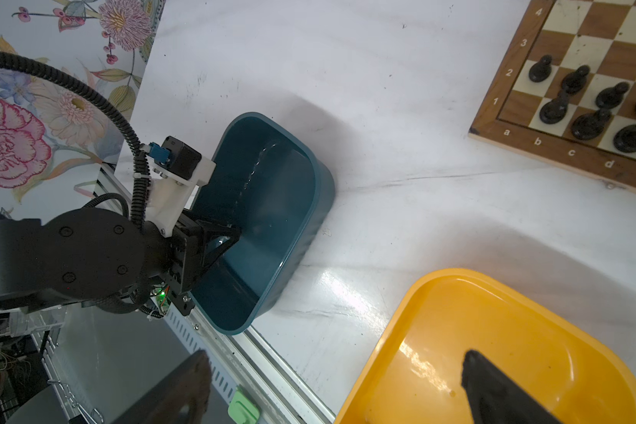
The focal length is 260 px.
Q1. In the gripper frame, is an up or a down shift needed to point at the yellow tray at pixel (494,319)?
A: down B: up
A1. A: down

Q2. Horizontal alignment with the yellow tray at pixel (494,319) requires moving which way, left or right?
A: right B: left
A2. A: right

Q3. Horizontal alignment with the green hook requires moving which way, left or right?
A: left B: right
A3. A: left

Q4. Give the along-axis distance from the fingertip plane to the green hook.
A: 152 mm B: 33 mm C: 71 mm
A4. A: 152 mm

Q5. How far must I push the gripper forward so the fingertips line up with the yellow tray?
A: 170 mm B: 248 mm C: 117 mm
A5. C: 117 mm

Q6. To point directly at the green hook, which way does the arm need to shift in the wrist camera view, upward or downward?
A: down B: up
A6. A: down

